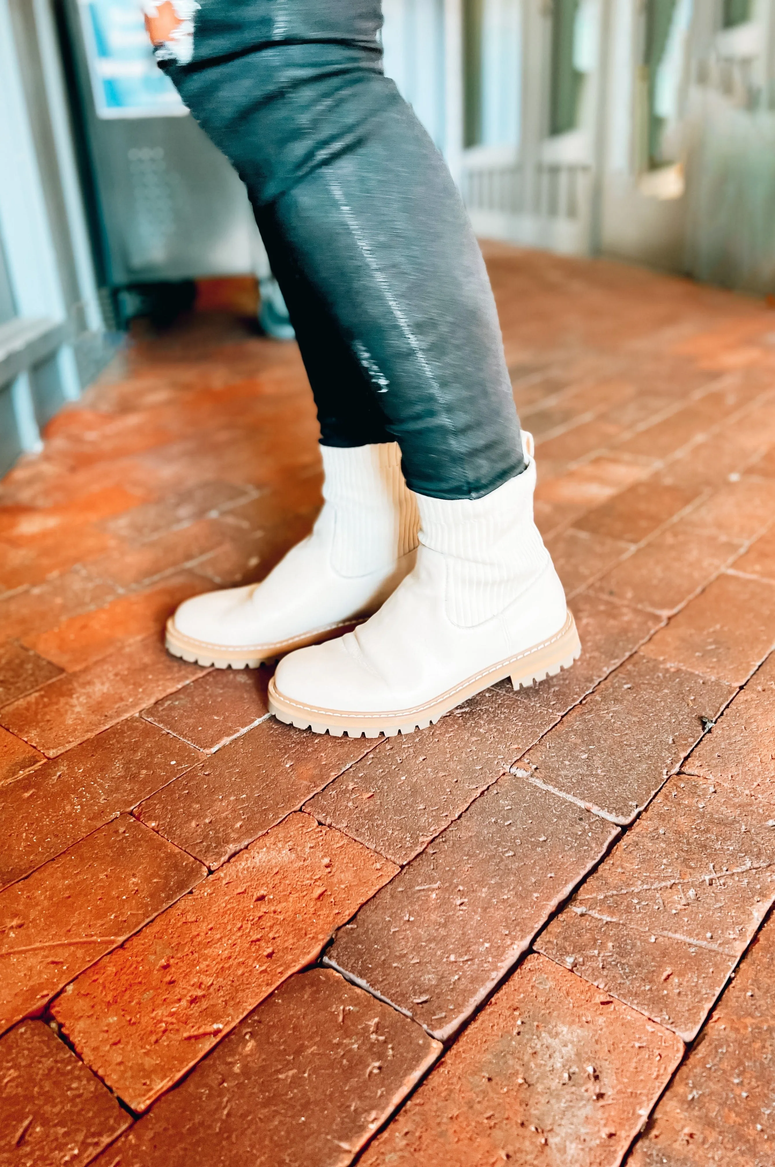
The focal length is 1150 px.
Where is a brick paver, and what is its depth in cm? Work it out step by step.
Location: (216, 957)
Opposite edges: (88, 1062), (356, 843)
Apparent span = √((356 − 88)² + (1062 − 843)²) = 346 px
Physical span ≈ 21.4 cm
Distance from the camera = focal length × physical span / apparent span = 1150 × 21.4 / 346 = 71.1 cm
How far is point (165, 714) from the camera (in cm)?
92.3
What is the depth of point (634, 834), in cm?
78.2
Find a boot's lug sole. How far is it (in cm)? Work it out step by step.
Location: (442, 705)
Opposite edges: (286, 724), (579, 653)
Apparent span = √((579 − 286)² + (724 − 653)²) = 301 px
Physical span ≈ 23.2 cm
Distance from the camera = focal length × physical span / apparent span = 1150 × 23.2 / 301 = 88.6 cm
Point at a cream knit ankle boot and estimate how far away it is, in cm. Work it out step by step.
Location: (442, 626)
Opposite edges: (300, 726), (544, 549)
Apparent span = √((544 − 300)² + (726 − 549)²) = 301 px
Physical span ≈ 22.9 cm
Distance from the camera = focal length × physical span / apparent span = 1150 × 22.9 / 301 = 87.5 cm
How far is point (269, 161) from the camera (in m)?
0.714
